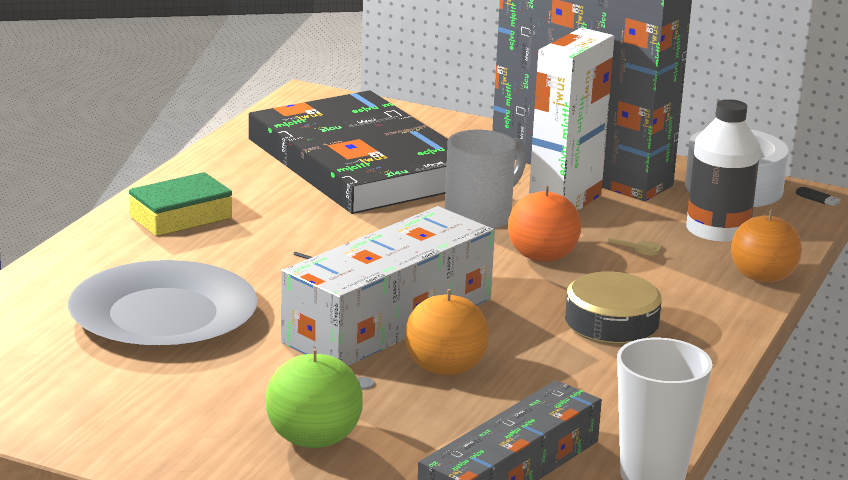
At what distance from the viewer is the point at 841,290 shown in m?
2.355

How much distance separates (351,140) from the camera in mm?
2058

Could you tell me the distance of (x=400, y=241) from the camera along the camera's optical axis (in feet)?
5.702

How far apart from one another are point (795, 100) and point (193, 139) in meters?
1.785

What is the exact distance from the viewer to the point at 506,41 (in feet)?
6.770

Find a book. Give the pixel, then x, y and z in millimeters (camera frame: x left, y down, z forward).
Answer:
(355, 149), at (72, -95, 2035)

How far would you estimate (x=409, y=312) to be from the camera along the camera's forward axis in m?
1.714

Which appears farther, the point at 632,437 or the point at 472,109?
the point at 472,109

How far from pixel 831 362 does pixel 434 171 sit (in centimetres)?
66.9

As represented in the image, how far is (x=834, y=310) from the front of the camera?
7.771ft

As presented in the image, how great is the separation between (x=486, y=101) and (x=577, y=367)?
82.3cm

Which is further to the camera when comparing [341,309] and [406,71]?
[406,71]

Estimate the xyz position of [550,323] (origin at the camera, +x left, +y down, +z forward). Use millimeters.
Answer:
(-115, 76, 1761)

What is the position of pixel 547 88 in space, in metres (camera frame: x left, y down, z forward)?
(-0.122, -0.149, 1.915)

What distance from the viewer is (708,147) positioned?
75.05 inches

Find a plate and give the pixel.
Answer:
(162, 302)

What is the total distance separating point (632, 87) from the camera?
1982 millimetres

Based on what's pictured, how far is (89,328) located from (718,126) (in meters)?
0.648

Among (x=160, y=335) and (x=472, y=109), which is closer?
(x=160, y=335)
